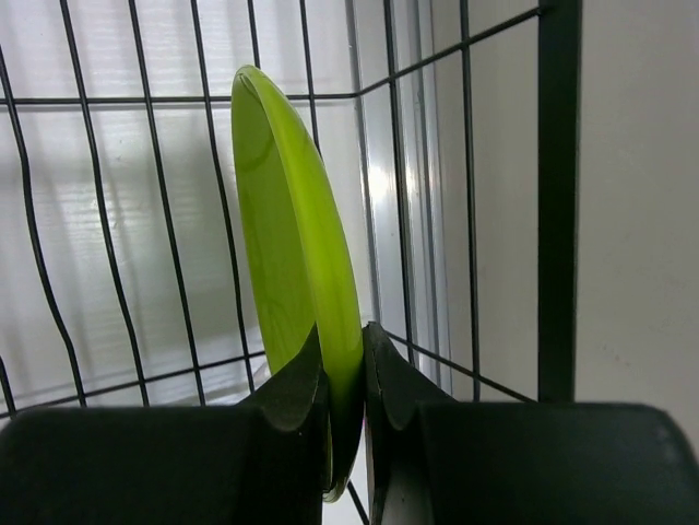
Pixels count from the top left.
camera range to point (x=152, y=329) (centimeters) = 22.4
lime green plate pixel = (x=286, y=234)
sensor-to-point (x=190, y=54) distance (centimeters) = 21.3
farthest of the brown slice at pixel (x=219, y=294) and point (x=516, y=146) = not in frame
